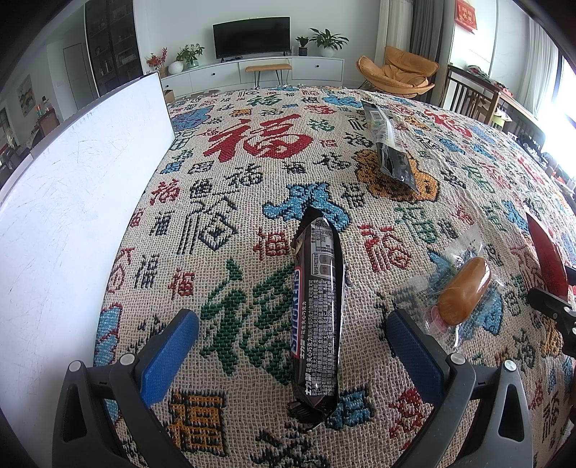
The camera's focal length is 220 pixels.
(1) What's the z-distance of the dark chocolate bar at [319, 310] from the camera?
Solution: 3.6 inches
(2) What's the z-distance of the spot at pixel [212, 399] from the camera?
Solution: 3.3 inches
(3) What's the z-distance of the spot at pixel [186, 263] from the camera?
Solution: 5.1 inches
